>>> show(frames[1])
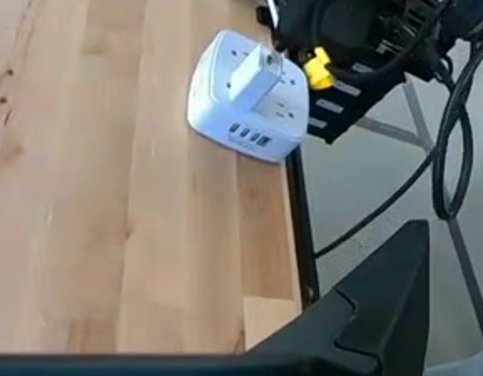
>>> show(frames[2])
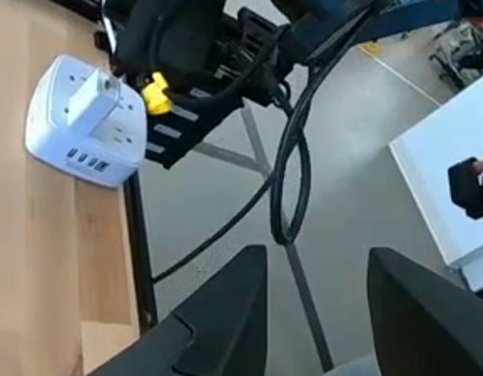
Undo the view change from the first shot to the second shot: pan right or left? Left
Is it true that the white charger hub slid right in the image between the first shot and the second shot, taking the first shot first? No
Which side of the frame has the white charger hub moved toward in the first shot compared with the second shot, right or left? Right
